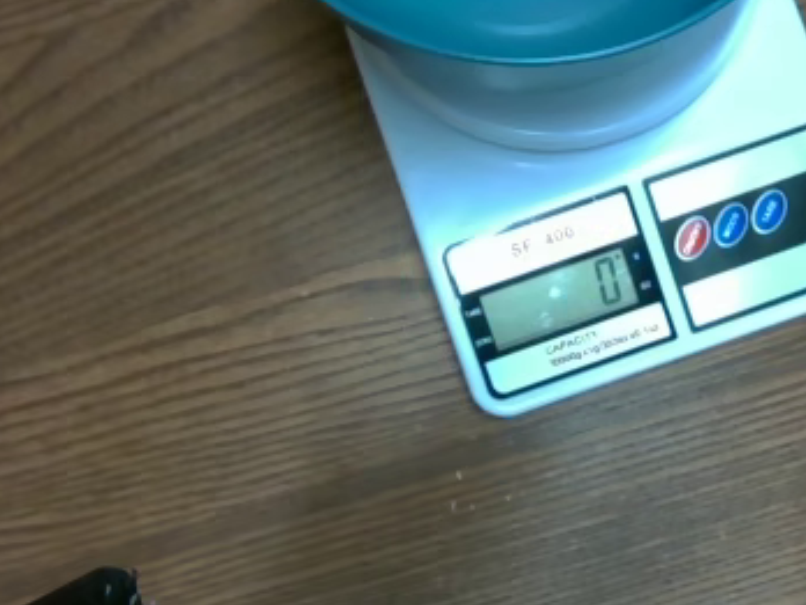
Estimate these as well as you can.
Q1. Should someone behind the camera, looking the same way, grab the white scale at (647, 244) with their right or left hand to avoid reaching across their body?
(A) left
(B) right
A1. (B)

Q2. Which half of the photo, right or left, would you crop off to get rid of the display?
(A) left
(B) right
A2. (B)

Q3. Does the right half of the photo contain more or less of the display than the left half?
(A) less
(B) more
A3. (B)

